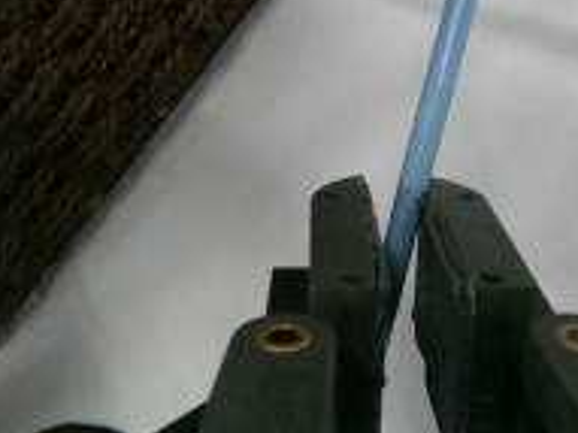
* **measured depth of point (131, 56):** 7.8 in
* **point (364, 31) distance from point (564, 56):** 2.4 in
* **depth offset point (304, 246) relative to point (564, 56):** 1.0 in
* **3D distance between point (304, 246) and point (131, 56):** 3.2 in
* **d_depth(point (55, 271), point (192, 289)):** 1.7 in
